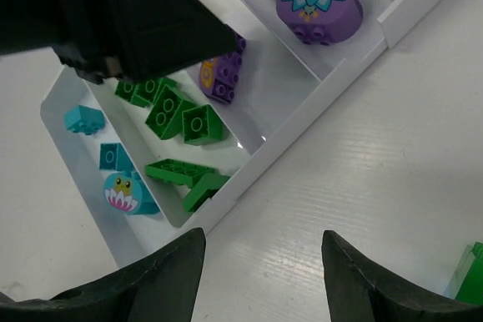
When pixel columns are numbered from the right, which object has the smaller column index, the green brick near 212,182 or the purple brick near 323,21? Answer in JSON.

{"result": "the purple brick"}

Would the purple brick near 323,21 be right of centre in a horizontally flipped copy of this image? Answer in JSON.

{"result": "no"}

Which gripper side, left or right, should face away from the green brick near 212,182 for a sideways push, as the camera sees it? Answer in JSON.

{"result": "right"}

Sweeping upward from the bottom border of the picture, would the purple brick near 323,21 be reached before the green brick near 212,182? Answer in JSON.

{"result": "no"}

